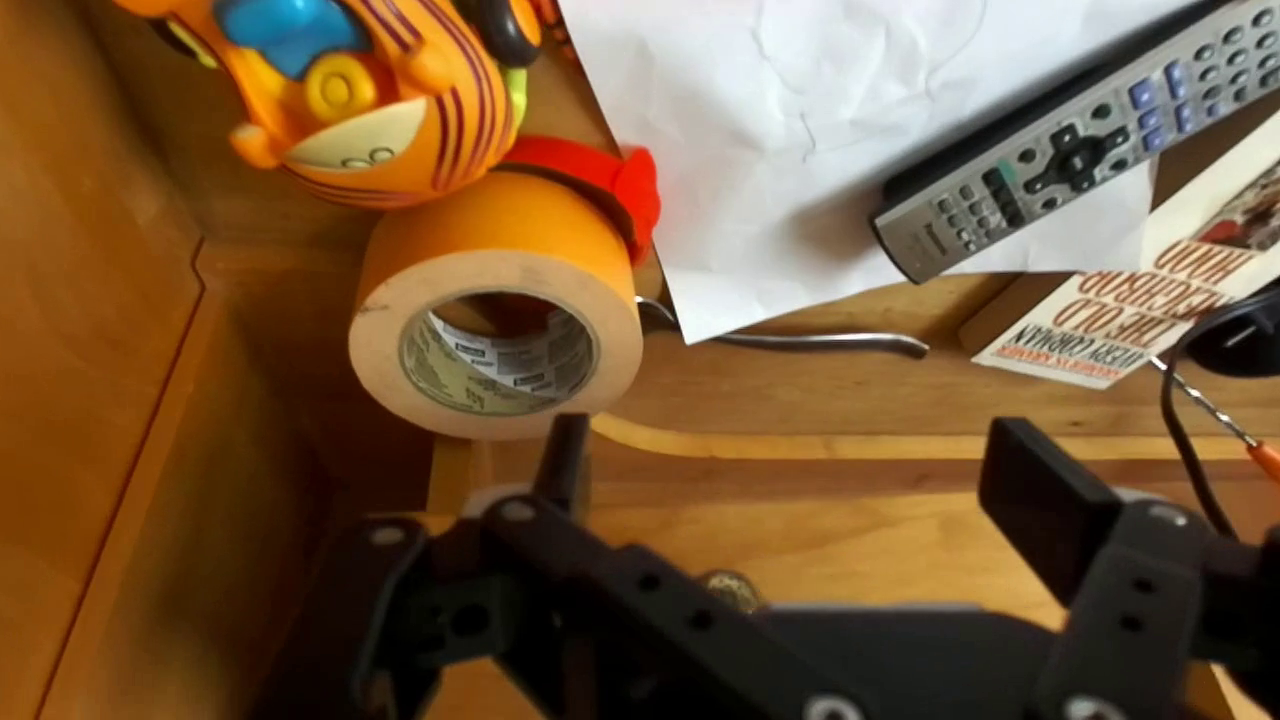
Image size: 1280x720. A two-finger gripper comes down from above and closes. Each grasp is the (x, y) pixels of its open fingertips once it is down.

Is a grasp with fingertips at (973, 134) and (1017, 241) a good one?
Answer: Yes

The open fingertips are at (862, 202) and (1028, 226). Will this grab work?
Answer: No

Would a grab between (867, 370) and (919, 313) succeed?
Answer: No

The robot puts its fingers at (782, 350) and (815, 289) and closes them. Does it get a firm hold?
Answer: Yes

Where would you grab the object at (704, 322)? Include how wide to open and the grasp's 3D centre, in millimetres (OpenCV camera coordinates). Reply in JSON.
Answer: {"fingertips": [[793, 365], [813, 271]], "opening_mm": 86, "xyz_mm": [84, -21, 388]}

